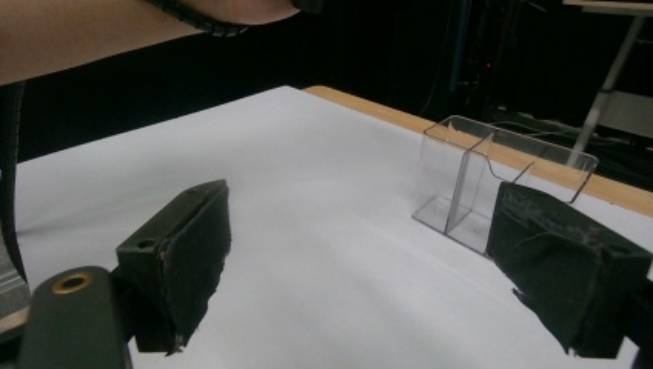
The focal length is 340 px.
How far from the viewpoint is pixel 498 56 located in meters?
1.447

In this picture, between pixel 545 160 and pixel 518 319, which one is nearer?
pixel 518 319

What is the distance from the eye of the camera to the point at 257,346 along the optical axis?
24.8 centimetres

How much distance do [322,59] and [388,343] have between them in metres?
1.533

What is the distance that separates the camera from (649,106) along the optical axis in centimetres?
126.5

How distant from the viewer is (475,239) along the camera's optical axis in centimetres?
31.5

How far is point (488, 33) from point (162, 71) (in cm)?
171.1

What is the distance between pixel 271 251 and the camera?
0.328m

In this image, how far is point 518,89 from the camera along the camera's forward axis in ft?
6.435

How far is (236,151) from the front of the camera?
495 mm

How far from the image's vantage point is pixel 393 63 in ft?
5.010

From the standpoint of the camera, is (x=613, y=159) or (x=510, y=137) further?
(x=613, y=159)

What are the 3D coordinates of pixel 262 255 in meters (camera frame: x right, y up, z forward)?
(-0.061, -0.070, 0.323)

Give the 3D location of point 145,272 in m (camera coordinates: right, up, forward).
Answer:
(-0.034, -0.017, 0.063)

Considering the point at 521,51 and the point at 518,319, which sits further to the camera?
the point at 521,51

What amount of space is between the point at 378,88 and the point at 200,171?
1.356 m

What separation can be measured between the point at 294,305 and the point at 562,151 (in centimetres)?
25.9
